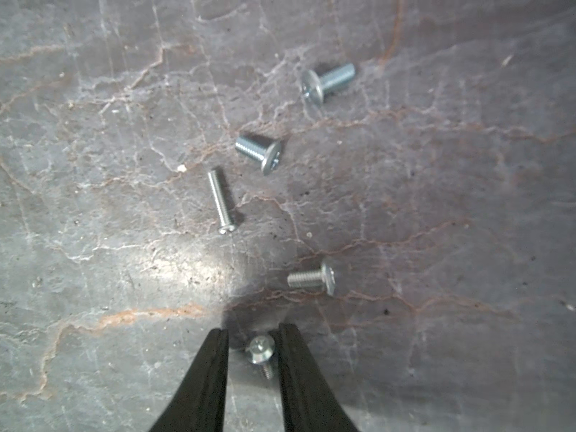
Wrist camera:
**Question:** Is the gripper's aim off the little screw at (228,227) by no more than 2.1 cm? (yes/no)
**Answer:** no

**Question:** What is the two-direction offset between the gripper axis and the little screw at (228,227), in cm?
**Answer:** left 1.0 cm / up 4.2 cm

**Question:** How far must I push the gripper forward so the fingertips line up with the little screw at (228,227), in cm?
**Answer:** 1.5 cm

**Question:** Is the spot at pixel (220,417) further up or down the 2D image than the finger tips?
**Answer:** down

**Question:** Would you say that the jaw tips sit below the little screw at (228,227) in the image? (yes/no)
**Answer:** yes

